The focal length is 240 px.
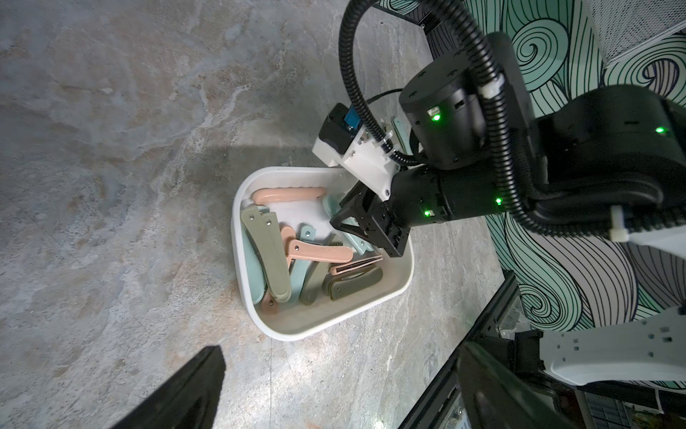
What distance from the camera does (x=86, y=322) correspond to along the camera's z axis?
0.639 feet

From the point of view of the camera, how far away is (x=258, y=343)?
269mm

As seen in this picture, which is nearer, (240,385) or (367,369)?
(240,385)

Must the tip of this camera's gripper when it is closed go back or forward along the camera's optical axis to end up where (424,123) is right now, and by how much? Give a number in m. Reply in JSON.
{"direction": "forward", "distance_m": 0.080}

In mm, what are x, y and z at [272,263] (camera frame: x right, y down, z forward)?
(-73, 46, 268)

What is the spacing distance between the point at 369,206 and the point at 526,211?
135mm

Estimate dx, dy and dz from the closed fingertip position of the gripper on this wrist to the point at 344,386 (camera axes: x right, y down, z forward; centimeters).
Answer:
(0.8, 15.8, 22.5)

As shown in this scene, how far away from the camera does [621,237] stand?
146 millimetres

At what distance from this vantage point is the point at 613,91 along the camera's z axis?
5.73 inches

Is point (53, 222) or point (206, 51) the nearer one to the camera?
point (53, 222)

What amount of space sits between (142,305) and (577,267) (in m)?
0.879

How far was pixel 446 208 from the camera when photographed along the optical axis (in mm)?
225

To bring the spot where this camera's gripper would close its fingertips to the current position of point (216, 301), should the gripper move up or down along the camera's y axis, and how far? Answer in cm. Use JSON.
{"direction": "down", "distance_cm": 3.1}

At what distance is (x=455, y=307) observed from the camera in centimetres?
50.6

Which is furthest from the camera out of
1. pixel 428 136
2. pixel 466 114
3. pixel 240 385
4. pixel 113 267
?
pixel 240 385

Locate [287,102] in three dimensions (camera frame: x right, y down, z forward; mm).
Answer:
(-76, -161, 356)

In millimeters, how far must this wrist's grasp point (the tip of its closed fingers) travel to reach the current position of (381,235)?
170

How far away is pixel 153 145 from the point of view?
24.6 centimetres

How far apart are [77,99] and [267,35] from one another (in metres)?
0.246

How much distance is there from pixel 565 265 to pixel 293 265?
0.727 m

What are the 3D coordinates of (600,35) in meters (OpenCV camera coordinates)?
(0.540, -0.354, 0.495)

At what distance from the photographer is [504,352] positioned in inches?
18.49

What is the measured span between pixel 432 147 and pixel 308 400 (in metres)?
0.297

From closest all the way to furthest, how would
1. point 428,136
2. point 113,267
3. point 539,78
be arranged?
point 428,136
point 113,267
point 539,78

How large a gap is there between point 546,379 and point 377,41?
0.684 m

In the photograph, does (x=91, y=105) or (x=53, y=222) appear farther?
(x=91, y=105)

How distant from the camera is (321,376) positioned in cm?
30.4
